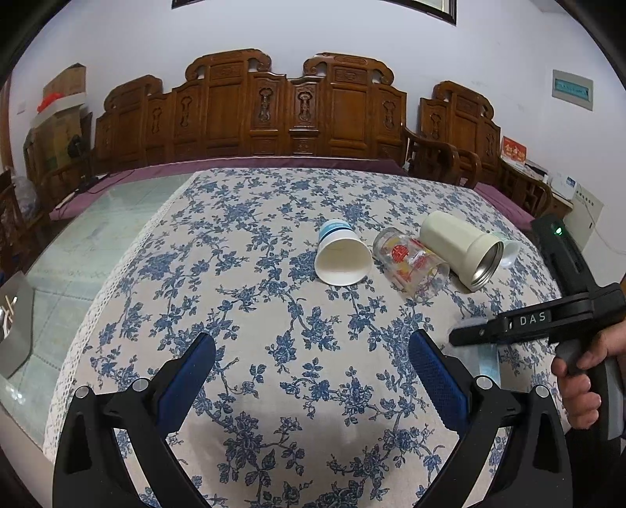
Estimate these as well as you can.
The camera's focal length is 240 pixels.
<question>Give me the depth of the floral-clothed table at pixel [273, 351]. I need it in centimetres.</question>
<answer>23</answer>
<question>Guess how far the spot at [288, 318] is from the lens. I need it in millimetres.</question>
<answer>268</answer>
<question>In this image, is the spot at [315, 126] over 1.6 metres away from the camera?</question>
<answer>No</answer>
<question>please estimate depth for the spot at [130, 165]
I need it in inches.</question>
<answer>45</answer>
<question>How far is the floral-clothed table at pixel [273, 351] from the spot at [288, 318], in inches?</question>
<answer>2</answer>
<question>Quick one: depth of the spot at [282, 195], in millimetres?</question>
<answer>521</answer>
